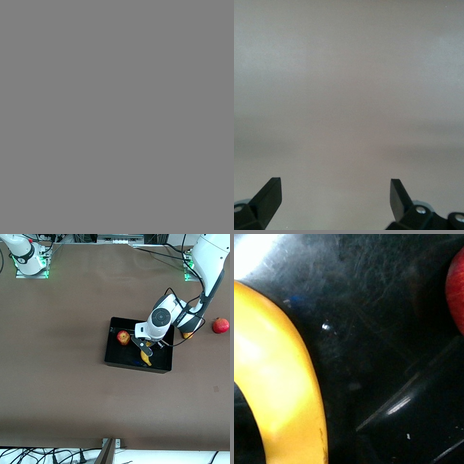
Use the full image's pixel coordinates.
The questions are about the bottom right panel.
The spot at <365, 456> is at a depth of 13.4 cm.
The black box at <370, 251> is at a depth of 15.3 cm.
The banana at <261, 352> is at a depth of 11.9 cm.
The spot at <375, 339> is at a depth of 16.4 cm.
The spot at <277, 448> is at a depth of 12.8 cm.
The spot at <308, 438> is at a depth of 13.0 cm.
